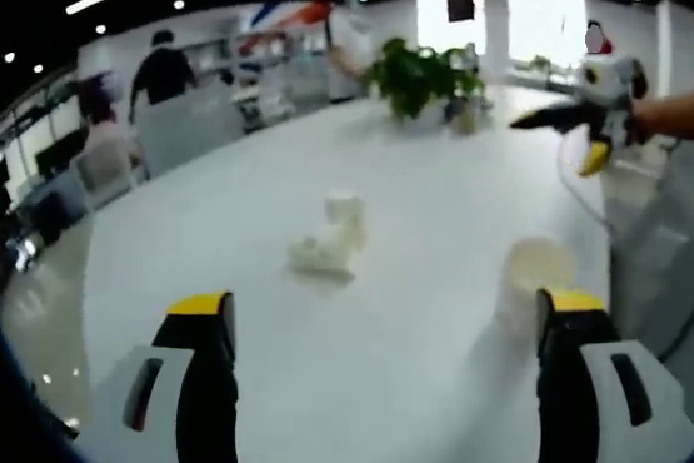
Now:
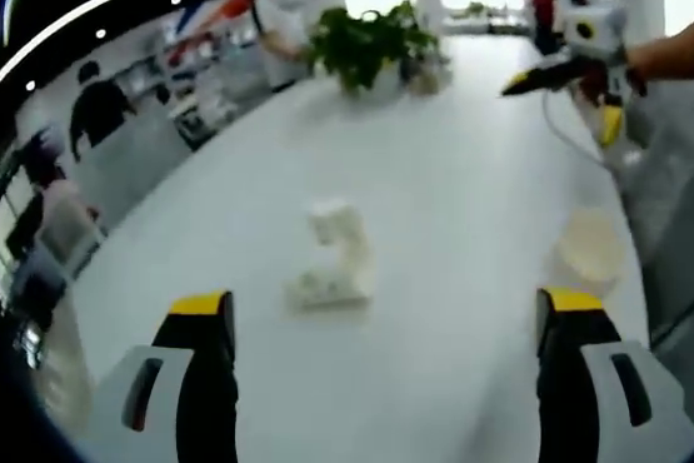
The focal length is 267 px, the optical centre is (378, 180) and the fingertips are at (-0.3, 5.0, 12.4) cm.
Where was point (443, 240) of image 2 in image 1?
[432, 248]
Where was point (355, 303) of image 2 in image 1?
[343, 277]
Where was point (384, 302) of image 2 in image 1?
[368, 282]
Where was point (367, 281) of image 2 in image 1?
[356, 261]
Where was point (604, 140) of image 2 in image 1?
[584, 170]
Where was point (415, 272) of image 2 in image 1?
[400, 266]
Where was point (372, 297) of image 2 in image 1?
[357, 275]
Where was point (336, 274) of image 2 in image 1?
[333, 245]
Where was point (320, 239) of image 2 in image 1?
[329, 219]
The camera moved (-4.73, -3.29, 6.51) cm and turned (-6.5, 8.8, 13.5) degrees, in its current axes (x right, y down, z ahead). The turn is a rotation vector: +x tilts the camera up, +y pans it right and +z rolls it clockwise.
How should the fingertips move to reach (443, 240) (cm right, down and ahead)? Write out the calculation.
Match in image 1: (432, 248)
Lens distortion: small
With the camera's turn undone = (432, 248) rotated by (6.5, -8.8, -13.5) degrees = (400, 207)
Shift in x = 400 - 443 = -43 px
Pixels from centre = 400 - 378 = 22 px
Depth = (focal length · move right - pixels from centre · move ahead) / shift = (267 · (-4.73) - 22 · 6.51) / (-43) = (-1262.91 - 143.22) / (-43) = -1406.13 / (-43) = 32.7 cm
Right of the camera ≈ 8.2 cm
Down from the camera ≈ 7.6 cm
Offset = (right, down, depth) - fingertips = (8.2, 7.6, 32.7) - (-0.3, 5.0, 12.4) = (8.5, 2.6, 20.3) cm
Would the fingertips close on that exact spot? no
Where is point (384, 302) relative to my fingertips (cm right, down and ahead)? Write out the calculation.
Match in image 1: (368, 282)
Lens distortion: small
With the camera's turn undone = (368, 282) rotated by (6.5, -8.8, -13.5) degrees = (348, 254)
Shift in y = 254 - 302 = -48 px
Pixels from centre = 254 - 180 = 74 px
Depth = (focal length · move down - pixels from centre · move ahead) / shift = (267 · (-3.29) - 74 · 6.51) / (-48) = (-878.43 - 481.74) / (-48) = -1360.17 / (-48) = 28.3 cm
Right of the camera ≈ 0.7 cm
Down from the camera ≈ 13.9 cm
Offset = (right, down, depth) - fingertips = (0.7, 13.9, 28.3) - (-0.3, 5.0, 12.4) = (1.0, 8.9, 15.9) cm
Would the fingertips close on that exact spot? no
